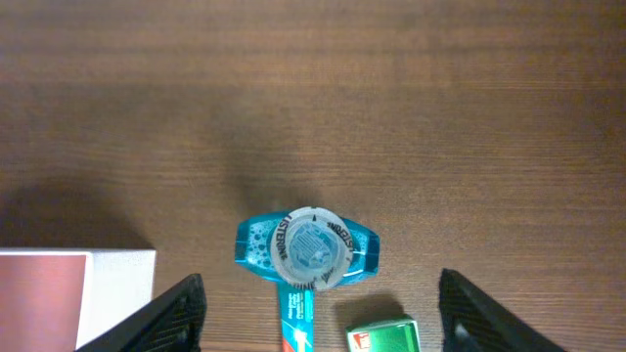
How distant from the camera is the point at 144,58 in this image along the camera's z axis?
0.325m

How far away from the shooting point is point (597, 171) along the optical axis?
1.044 feet

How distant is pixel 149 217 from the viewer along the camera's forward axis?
0.290 metres

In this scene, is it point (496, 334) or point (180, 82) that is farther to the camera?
point (180, 82)

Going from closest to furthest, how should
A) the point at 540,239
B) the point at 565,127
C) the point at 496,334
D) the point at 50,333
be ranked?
1. the point at 496,334
2. the point at 50,333
3. the point at 540,239
4. the point at 565,127

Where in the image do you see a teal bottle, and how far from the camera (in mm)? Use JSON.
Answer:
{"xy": [305, 248], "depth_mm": 120}

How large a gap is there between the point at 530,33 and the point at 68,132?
0.497 m

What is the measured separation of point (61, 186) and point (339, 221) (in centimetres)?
29.7

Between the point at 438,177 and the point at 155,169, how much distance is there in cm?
27.3

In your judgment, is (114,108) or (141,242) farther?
(114,108)

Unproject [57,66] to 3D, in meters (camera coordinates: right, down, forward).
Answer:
(-0.257, -0.110, 0.319)

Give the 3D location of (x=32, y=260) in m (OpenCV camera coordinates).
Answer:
(-0.246, 0.076, 0.278)

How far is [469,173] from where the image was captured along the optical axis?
312 millimetres

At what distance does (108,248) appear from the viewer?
0.283 m

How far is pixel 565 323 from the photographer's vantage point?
283 mm

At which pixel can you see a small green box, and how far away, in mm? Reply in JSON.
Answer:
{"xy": [384, 336], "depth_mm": 251}

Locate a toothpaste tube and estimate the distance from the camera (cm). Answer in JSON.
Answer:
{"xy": [292, 318], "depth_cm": 26.4}

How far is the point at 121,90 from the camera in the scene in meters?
0.316

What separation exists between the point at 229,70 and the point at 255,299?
0.224 meters

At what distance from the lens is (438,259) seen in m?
0.292
